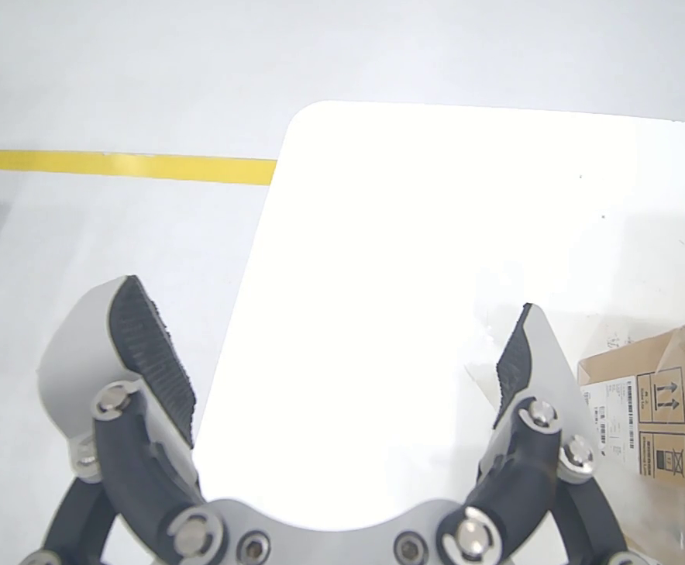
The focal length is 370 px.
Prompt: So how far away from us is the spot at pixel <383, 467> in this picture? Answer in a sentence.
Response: The camera is separated from the spot at pixel <383, 467> by 35.3 centimeters.

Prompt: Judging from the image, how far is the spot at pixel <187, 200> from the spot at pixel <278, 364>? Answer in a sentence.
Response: Taking depth into account, the spot at pixel <187, 200> and the spot at pixel <278, 364> are 103.0 centimeters apart.

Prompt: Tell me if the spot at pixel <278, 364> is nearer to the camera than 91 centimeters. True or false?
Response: True

